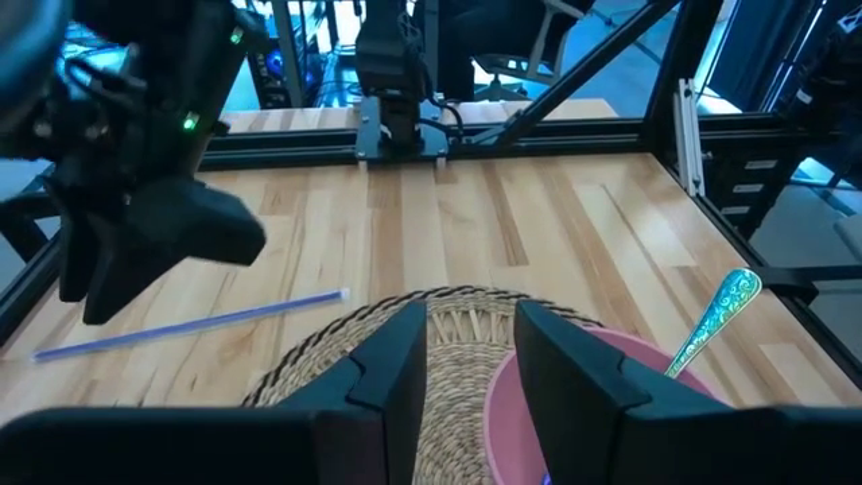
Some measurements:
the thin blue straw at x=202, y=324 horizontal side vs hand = left
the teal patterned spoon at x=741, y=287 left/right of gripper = right
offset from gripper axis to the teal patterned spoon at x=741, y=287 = 18.9 centimetres right, 6.5 centimetres down
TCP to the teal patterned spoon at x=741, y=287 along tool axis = 15.9 centimetres
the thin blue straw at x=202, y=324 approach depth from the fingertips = 26.5 centimetres
